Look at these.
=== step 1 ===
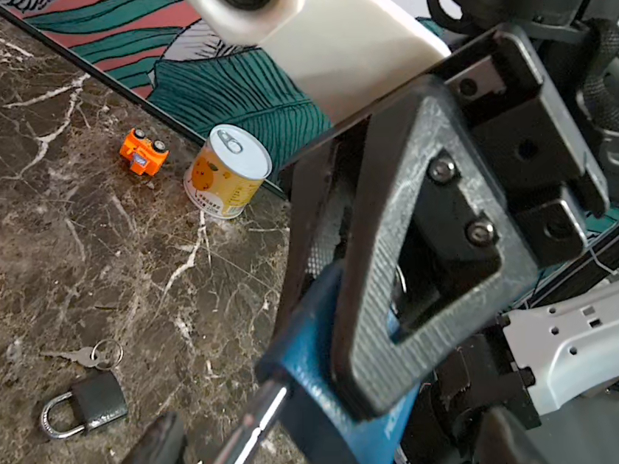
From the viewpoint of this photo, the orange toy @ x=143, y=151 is 50.0 cm away.
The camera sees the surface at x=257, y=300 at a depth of 50.9 cm.
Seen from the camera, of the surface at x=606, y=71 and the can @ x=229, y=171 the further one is the can @ x=229, y=171.
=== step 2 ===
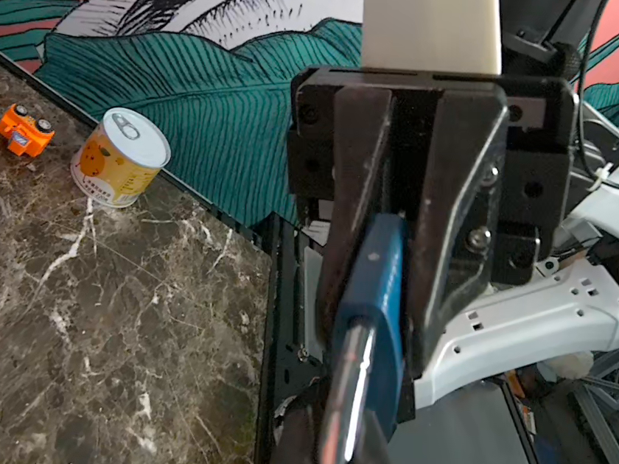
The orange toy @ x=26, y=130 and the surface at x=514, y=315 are 45.6 cm apart.
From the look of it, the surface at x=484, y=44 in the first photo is 14.7 cm from the camera.
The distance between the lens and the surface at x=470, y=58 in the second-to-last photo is 15.2 cm.
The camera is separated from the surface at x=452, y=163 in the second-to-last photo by 13.9 cm.
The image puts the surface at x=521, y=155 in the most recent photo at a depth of 16.7 cm.
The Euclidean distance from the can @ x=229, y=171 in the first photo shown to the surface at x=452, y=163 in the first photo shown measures 38.7 cm.
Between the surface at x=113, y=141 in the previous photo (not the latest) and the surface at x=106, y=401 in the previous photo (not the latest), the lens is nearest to the surface at x=106, y=401 in the previous photo (not the latest).
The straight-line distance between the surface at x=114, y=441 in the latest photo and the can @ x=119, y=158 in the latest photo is 22.8 cm.
